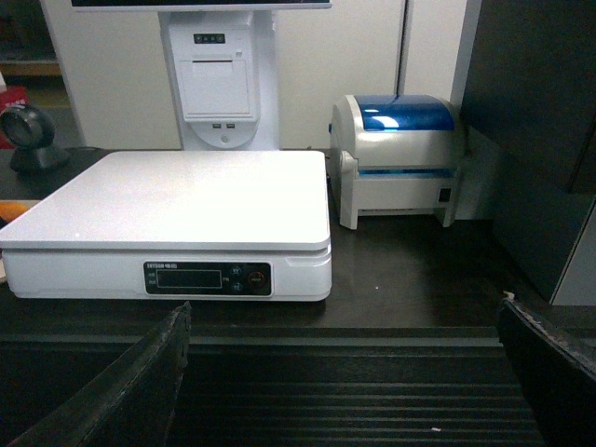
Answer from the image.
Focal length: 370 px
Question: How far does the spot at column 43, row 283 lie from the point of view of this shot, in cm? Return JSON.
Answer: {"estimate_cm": 39.4}

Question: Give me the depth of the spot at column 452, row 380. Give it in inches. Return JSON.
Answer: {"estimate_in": 16.8}

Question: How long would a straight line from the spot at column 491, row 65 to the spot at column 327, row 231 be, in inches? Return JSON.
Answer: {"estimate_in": 11.2}

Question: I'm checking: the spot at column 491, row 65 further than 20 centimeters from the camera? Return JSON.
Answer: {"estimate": true}

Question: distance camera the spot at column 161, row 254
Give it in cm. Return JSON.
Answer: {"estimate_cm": 37.7}

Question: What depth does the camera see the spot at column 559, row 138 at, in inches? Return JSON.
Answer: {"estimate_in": 12.5}

